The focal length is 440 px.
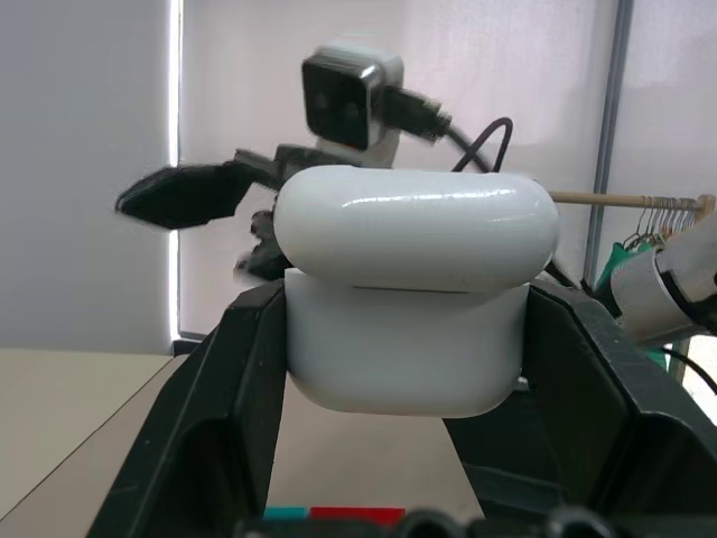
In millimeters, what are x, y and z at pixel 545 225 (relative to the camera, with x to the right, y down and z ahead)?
(32, -8, 75)

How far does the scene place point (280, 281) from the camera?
0.10m

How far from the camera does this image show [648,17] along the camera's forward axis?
901 mm

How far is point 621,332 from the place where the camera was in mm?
71

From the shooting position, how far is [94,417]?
0.52 metres

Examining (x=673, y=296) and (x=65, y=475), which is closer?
(x=673, y=296)

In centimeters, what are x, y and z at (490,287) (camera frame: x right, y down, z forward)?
(2.4, 0.3, 8.1)

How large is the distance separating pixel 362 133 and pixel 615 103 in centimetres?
96.5

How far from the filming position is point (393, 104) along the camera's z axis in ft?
0.67

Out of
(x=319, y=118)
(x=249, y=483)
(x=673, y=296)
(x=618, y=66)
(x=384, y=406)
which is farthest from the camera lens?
(x=618, y=66)

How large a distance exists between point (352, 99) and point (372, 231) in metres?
0.14

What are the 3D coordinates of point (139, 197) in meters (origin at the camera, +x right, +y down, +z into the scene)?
(-0.089, -0.029, 0.177)

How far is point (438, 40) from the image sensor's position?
0.95 m

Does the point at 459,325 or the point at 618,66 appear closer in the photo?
the point at 459,325

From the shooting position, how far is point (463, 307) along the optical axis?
0.291 ft

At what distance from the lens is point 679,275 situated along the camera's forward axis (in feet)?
0.94

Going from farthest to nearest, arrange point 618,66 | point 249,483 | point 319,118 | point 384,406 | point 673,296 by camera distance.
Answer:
point 618,66, point 673,296, point 319,118, point 384,406, point 249,483

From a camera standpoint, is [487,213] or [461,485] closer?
[487,213]

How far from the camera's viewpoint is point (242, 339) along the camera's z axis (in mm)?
74

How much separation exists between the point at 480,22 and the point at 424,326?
1030 millimetres

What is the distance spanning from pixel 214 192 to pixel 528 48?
946mm

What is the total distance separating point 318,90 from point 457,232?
0.15m

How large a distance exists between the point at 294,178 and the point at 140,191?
12.1 cm
